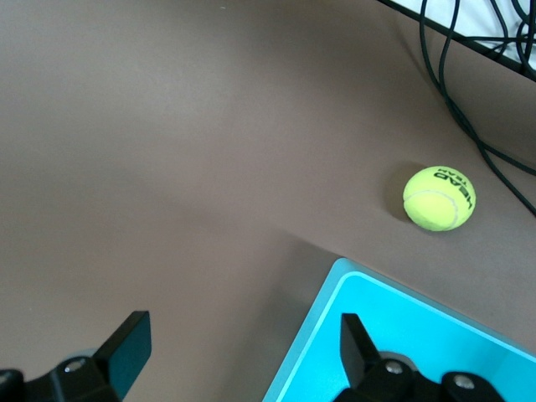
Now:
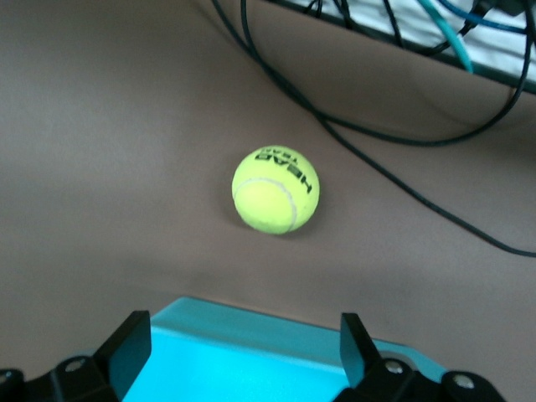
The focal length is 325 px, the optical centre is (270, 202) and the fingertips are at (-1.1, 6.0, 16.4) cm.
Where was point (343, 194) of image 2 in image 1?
[482, 210]
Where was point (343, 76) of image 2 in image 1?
[508, 114]
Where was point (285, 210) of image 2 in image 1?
[449, 217]
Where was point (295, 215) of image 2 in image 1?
[454, 222]
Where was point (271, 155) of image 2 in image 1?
[448, 176]
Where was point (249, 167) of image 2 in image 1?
[428, 180]
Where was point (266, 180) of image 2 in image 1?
[442, 194]
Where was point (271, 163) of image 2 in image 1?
[448, 182]
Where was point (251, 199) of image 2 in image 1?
[425, 205]
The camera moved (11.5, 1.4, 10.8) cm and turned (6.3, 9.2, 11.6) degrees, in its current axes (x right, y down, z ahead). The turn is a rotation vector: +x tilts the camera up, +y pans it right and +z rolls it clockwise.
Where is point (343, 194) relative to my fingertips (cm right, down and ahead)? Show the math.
In image 1: (482, 210)
Lens distortion: small
With the camera's turn undone = (482, 210) rotated by (-6.3, -9.2, -11.6) degrees = (416, 209)
Shift in x = 416 - 343 = 73 px
Pixels from centre = 416 - 270 = 146 px
Depth = (focal length × move right - pixels from centre × move ahead) / shift = (325 × 11.5 - 146 × 10.8) / 73 = (3737.5 - 1576.8) / 73 = 2160.7 / 73 = 29.6 cm
Right of the camera = (x - centre x) × depth / focal length = (343 - 270) × 29.6 / 325 = 6.6 cm
Down from the camera = (y - centre y) × depth / focal length = (194 - 202) × 29.6 / 325 = -0.7 cm
Offset = (right, down, depth) - fingertips = (6.6, -0.7, 29.6) - (-1.1, 6.0, 16.4) = (7.7, -6.7, 13.2) cm
Between the fingers? no
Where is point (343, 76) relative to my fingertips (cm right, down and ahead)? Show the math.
In image 1: (508, 114)
Lens distortion: small
With the camera's turn undone = (508, 114) rotated by (-6.3, -9.2, -11.6) degrees = (415, 122)
Shift in x = 415 - 343 = 72 px
Pixels from centre = 415 - 270 = 145 px
Depth = (focal length × move right - pixels from centre × move ahead) / shift = (325 × 11.5 - 145 × 10.8) / 72 = (3737.5 - 1566) / 72 = 2171.5 / 72 = 30.2 cm
Right of the camera = (x - centre x) × depth / focal length = (343 - 270) × 30.2 / 325 = 6.8 cm
Down from the camera = (y - centre y) × depth / focal length = (76 - 202) × 30.2 / 325 = -11.7 cm
Offset = (right, down, depth) - fingertips = (6.8, -11.7, 30.2) - (-1.1, 6.0, 16.4) = (7.9, -17.7, 13.8) cm
Between the fingers? no
